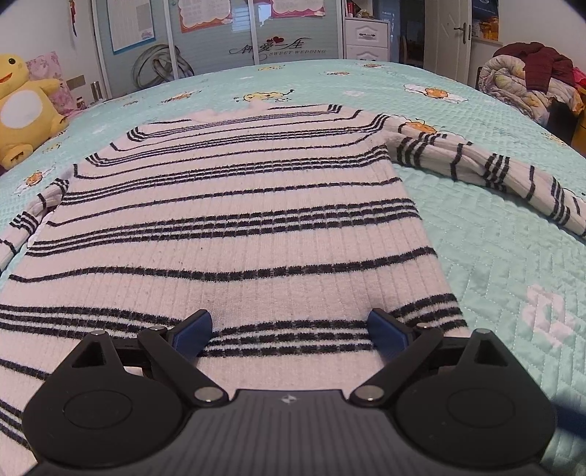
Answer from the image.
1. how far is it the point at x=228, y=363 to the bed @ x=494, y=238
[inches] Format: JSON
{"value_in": 8.3}
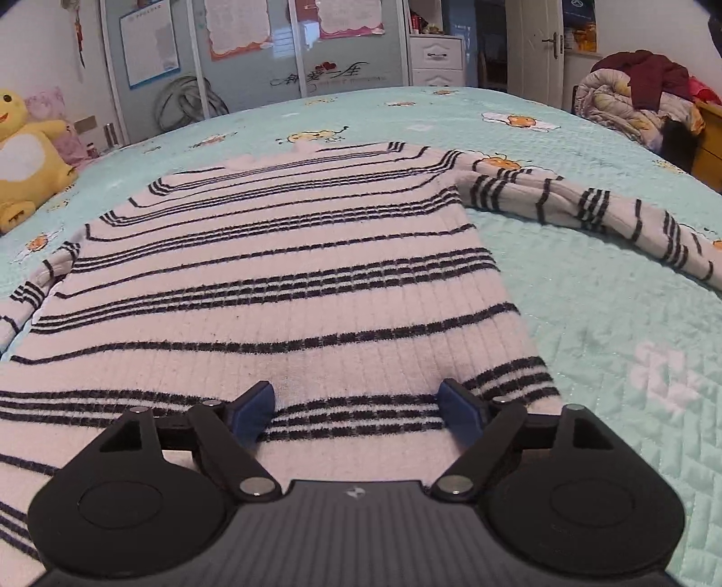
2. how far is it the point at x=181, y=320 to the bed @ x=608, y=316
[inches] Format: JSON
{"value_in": 10.1}
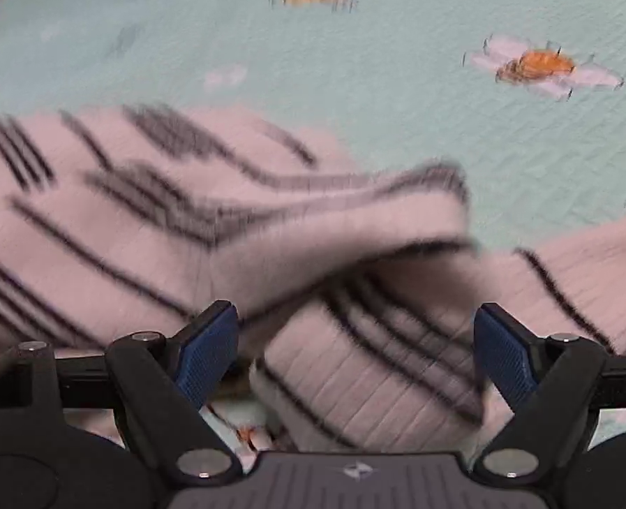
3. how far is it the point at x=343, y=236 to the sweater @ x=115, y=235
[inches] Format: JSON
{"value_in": 5.0}
